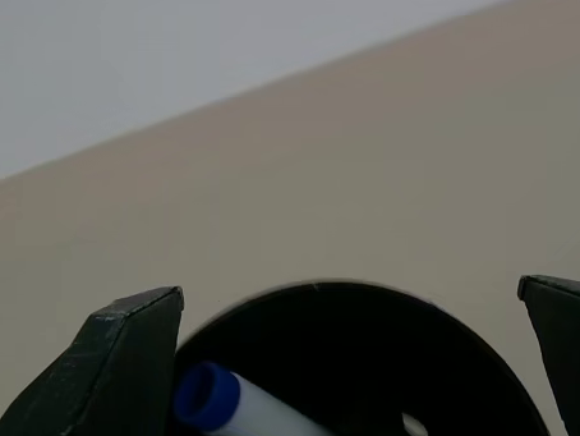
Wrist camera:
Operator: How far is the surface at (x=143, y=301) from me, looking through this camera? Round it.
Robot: 9 cm
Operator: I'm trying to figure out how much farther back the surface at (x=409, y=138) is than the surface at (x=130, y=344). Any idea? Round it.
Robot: 28 cm
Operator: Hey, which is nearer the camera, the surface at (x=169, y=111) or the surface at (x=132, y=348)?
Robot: the surface at (x=132, y=348)
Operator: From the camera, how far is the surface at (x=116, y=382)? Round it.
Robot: 7 cm
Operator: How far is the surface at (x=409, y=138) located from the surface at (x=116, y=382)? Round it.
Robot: 32 cm
